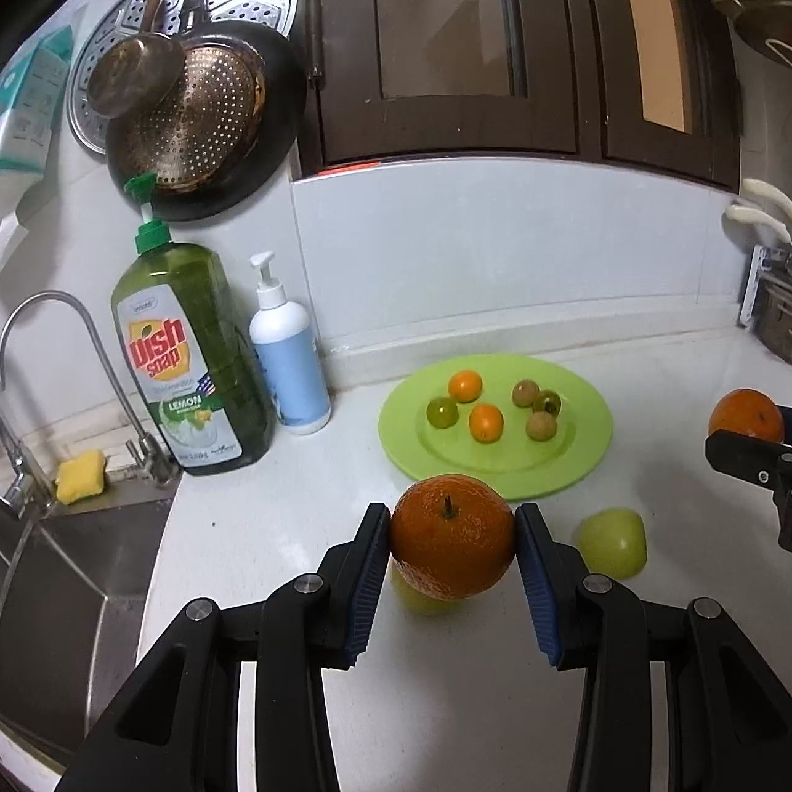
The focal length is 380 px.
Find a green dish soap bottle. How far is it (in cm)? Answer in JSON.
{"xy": [191, 361], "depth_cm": 25.9}
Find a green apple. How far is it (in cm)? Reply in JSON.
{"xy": [611, 544], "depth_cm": 20.3}
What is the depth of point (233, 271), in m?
0.34
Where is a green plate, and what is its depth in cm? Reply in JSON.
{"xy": [519, 466], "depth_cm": 31.4}
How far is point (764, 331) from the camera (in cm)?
49.0
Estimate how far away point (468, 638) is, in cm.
20.1
